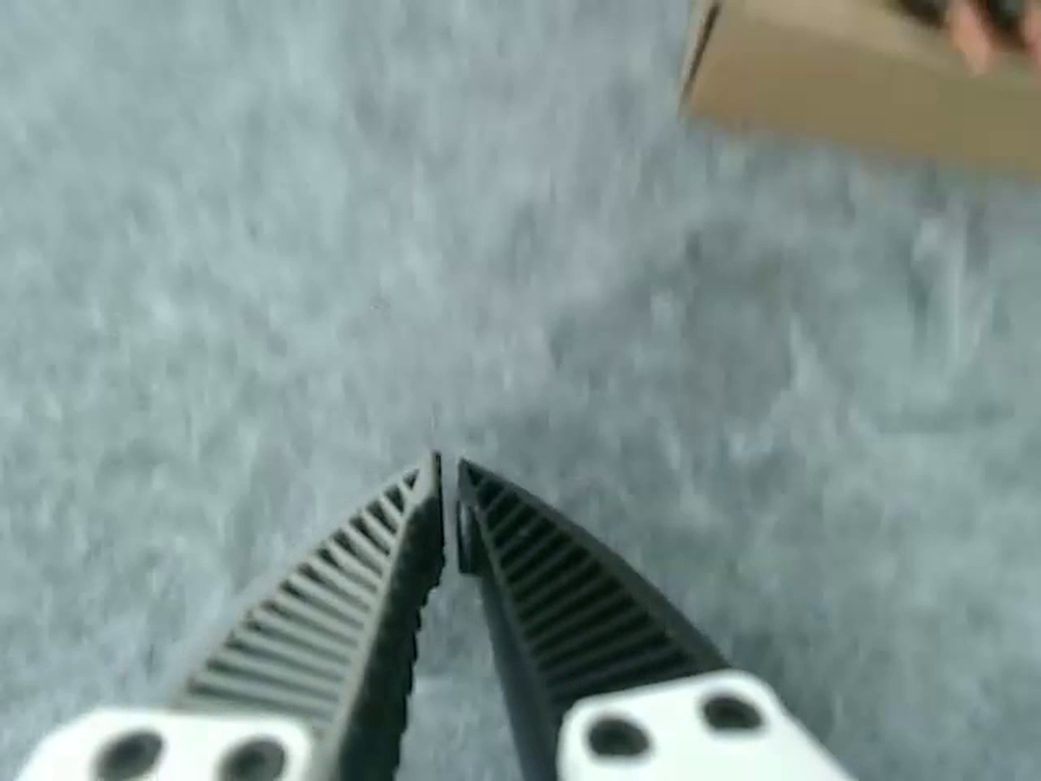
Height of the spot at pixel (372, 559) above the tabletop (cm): 6
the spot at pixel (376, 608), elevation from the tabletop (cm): 6
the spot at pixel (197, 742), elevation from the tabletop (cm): 8
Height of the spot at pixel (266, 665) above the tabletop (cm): 7
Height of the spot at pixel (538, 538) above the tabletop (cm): 5
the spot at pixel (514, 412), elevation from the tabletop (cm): 0
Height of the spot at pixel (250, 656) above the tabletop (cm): 7
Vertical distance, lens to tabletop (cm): 16
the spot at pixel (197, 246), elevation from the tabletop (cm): 0
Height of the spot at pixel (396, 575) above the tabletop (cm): 6
